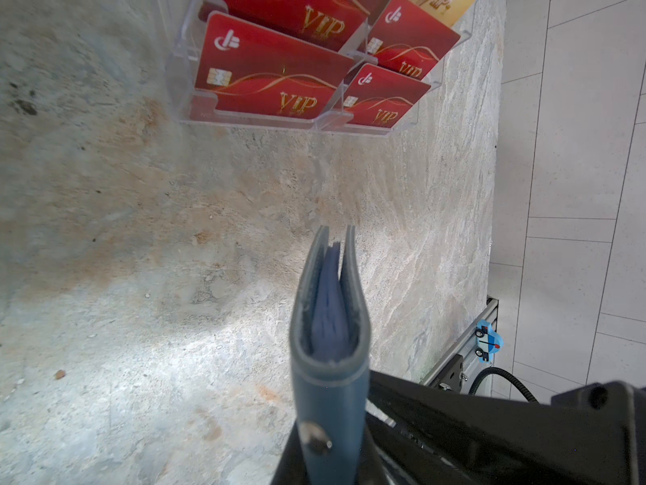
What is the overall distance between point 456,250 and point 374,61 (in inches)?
13.08

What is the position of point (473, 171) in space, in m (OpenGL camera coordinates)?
(0.244, 0.105, -0.439)

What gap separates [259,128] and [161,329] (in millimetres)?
129

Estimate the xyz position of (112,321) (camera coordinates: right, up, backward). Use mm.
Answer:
(-108, -38, -138)

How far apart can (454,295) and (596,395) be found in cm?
38.2

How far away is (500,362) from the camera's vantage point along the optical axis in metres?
0.629

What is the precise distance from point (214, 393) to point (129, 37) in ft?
0.626

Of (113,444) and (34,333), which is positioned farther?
(113,444)

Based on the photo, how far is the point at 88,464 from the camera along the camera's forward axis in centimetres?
13.5

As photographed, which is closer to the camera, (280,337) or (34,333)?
(34,333)

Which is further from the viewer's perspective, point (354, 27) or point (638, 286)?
point (638, 286)

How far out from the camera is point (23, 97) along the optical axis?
0.375 ft

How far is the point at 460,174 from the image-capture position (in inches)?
16.01

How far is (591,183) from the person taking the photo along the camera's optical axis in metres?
0.466

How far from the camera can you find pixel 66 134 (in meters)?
0.123

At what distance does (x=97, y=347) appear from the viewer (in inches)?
5.31

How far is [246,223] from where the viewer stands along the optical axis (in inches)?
7.20

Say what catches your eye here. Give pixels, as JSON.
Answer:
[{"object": "clear acrylic stand", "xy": [181, 76]}]
